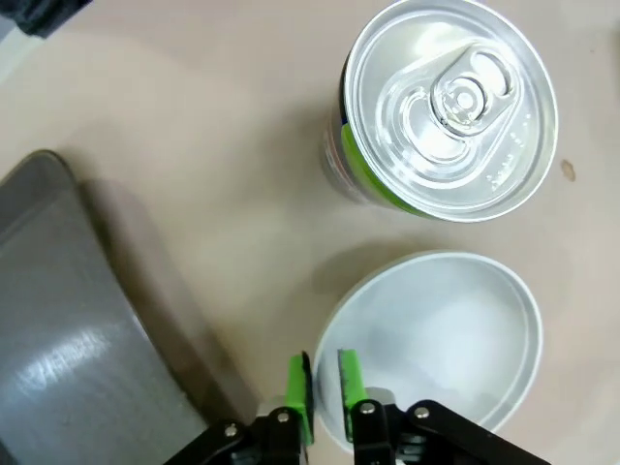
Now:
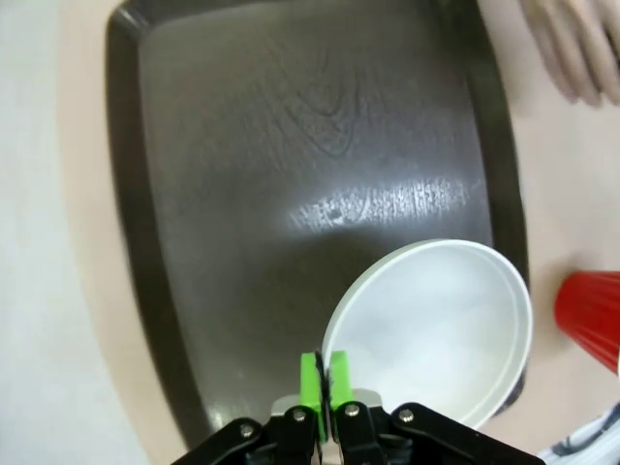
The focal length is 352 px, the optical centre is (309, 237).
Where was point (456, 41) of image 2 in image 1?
[104, 252]
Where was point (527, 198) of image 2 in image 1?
hidden
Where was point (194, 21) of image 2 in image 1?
out of view
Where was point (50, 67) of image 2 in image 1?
out of view
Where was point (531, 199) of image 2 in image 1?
hidden
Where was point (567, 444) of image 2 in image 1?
out of view
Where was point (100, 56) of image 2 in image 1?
out of view
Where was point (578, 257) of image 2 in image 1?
hidden
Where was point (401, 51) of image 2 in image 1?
[58, 301]
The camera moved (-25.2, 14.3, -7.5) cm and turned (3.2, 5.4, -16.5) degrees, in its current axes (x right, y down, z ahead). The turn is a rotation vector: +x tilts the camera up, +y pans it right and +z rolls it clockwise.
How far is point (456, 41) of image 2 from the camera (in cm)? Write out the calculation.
In image 1: (104, 252)
Lens distortion: too large to triangulate
Depth by eye ≈ 24.0 cm
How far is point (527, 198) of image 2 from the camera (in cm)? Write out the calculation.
In image 1: hidden, so can't triangulate
Depth by eye ≈ 26.1 cm
